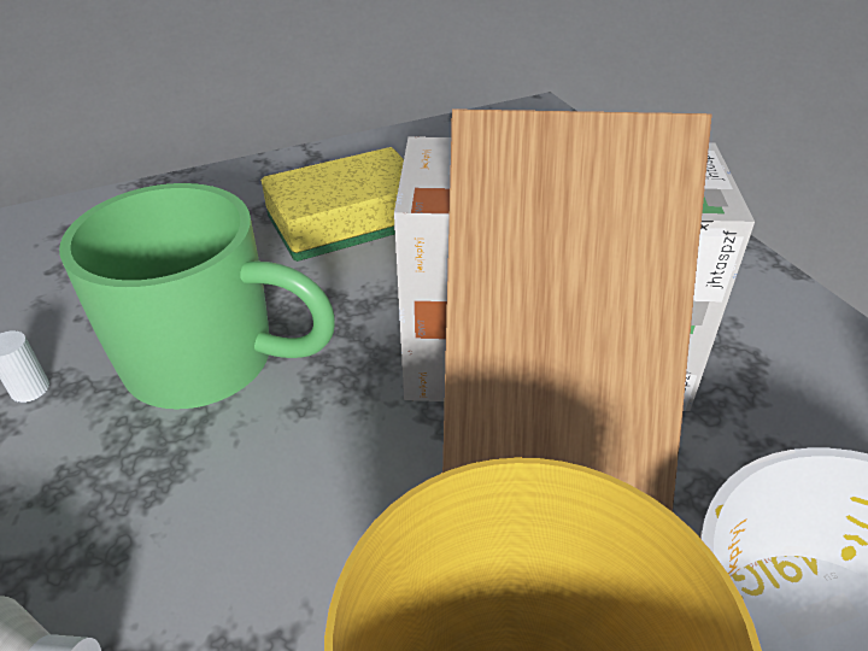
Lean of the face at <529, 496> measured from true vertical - 5 degrees
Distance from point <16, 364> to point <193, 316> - 9.9 cm
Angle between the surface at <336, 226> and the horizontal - 90 degrees
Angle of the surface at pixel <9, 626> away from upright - 44 degrees
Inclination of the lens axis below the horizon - 42 degrees
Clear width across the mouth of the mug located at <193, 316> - 7.4 cm
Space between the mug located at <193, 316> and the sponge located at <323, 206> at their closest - 5.1 cm
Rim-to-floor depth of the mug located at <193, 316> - 7.0 cm
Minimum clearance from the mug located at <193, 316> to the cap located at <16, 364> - 3.2 cm
